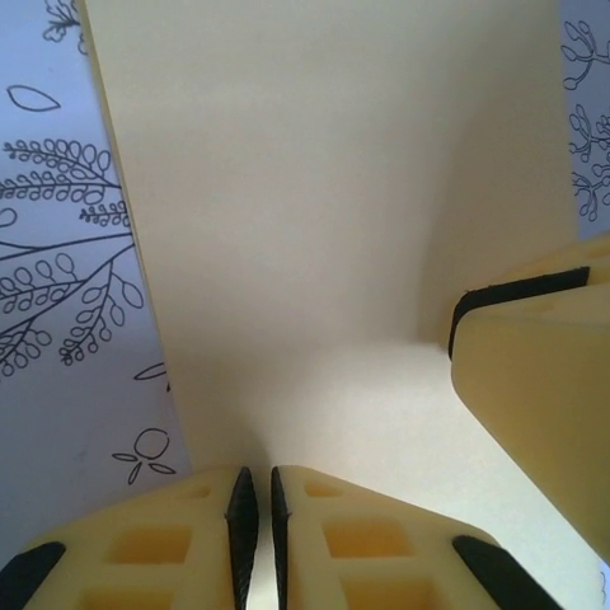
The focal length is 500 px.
Operator: The sheet at (x=346, y=191) - right of the hand or not? Return a boolean.
Robot: True
Operator: Point the gripper at the sheet at (x=346, y=191): going by the camera picture, up or down?
Robot: Up, toward the sheet at (x=346, y=191).
